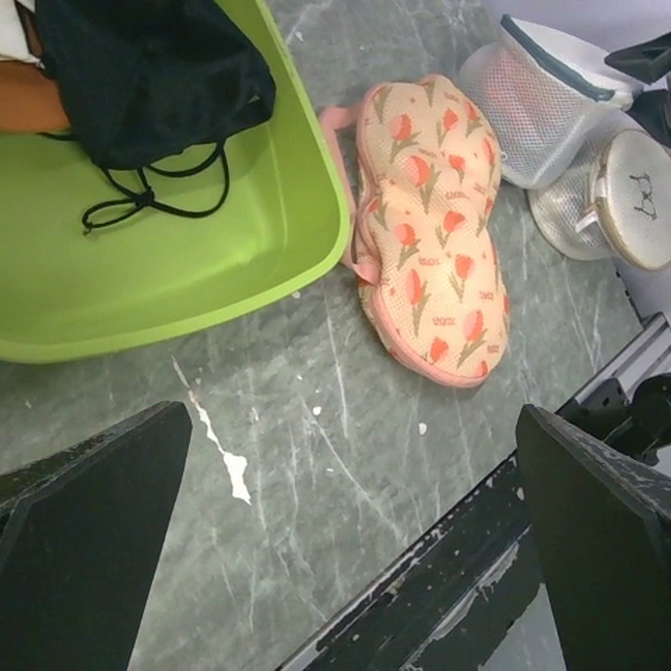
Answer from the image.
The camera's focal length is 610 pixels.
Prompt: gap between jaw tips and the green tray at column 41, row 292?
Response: about 302 mm

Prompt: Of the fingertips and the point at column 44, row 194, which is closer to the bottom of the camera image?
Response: the fingertips

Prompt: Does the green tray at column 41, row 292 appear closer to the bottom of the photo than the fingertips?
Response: no

